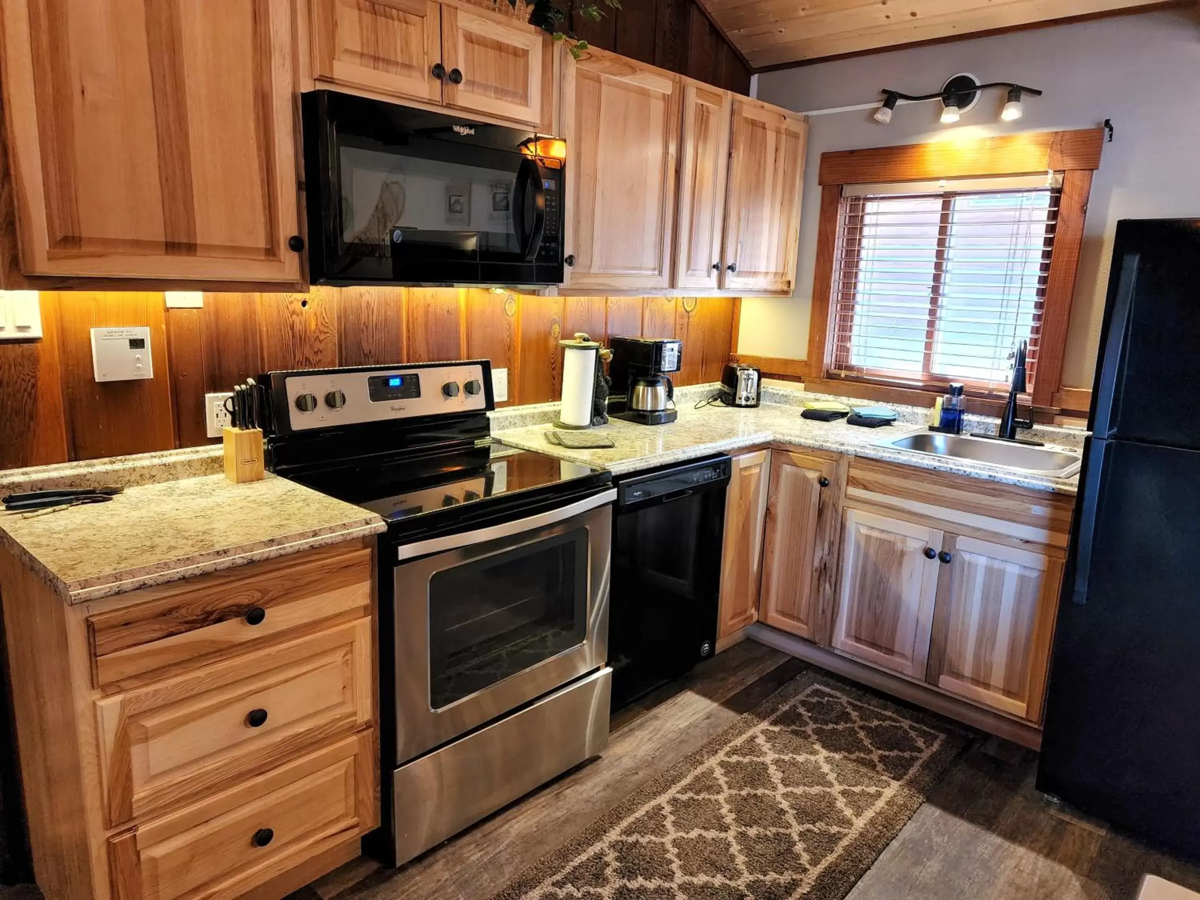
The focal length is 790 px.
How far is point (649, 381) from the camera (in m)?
3.07
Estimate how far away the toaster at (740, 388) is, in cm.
359.6
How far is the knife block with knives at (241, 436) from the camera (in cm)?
200.6
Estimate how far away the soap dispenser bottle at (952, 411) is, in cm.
306.4
